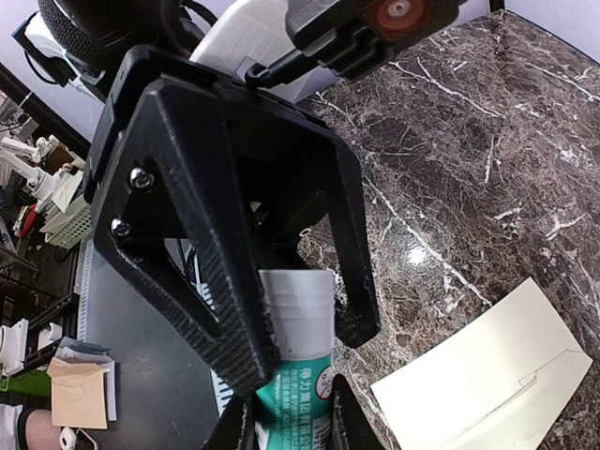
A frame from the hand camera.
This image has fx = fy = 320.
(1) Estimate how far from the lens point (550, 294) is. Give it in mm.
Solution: 271 millimeters.
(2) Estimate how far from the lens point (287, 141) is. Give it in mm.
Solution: 118 millimeters.
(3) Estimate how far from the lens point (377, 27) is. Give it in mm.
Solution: 85 millimeters.
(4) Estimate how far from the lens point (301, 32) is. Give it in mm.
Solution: 85 millimeters.
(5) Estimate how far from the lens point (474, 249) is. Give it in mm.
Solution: 340 millimeters.
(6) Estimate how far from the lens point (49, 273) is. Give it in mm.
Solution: 2359 millimeters.
